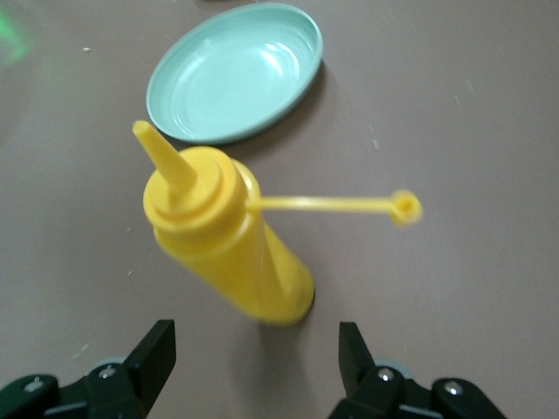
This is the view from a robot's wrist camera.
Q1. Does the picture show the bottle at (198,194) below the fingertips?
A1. no

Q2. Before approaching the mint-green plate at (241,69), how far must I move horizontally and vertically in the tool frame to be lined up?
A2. left by 3.2 cm, up by 19.3 cm

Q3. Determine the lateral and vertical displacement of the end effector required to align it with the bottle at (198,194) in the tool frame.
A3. left by 1.8 cm, up by 7.1 cm

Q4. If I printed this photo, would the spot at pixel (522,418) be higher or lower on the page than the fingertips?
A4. lower

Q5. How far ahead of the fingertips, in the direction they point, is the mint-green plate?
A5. 23.9 cm

